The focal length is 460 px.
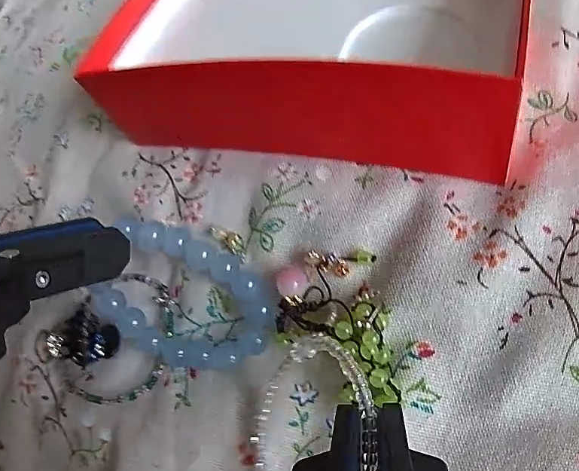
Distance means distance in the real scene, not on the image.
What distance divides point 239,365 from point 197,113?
102 millimetres

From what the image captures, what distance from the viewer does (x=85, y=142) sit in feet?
0.799

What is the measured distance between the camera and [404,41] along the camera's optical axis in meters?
0.162

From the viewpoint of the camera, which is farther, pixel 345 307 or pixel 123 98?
pixel 123 98

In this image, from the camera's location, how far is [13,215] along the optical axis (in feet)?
0.808

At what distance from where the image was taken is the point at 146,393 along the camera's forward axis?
17.6cm

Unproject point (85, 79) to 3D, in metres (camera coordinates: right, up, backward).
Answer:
(-0.091, 0.070, -0.184)

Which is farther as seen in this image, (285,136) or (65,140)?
(65,140)

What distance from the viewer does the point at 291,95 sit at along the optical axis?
0.156 metres

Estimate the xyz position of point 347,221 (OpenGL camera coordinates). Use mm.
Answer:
(22, 5, -174)

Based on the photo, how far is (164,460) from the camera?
0.529 feet

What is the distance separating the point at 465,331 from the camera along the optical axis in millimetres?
145

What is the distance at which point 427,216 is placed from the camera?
0.537 ft

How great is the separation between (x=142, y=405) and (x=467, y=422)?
4.96 inches

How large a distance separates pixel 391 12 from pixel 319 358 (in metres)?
0.138

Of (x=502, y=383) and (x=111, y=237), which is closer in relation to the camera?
(x=502, y=383)

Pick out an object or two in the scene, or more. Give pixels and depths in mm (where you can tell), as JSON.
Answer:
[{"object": "pink bead", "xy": [291, 278], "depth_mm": 176}, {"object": "clear bead strand", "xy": [291, 371]}]

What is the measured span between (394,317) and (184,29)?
0.159 meters
